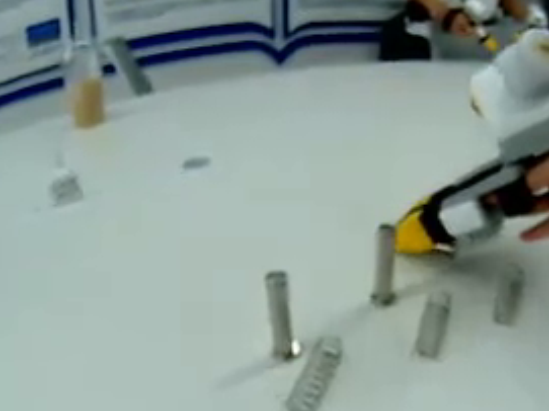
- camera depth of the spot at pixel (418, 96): 85.3 cm
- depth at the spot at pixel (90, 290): 32.6 cm
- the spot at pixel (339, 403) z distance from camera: 21.2 cm
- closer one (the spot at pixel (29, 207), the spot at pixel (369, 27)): the spot at pixel (29, 207)
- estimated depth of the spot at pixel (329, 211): 40.8 cm
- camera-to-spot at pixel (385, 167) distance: 50.0 cm
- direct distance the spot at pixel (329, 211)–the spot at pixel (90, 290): 22.9 cm
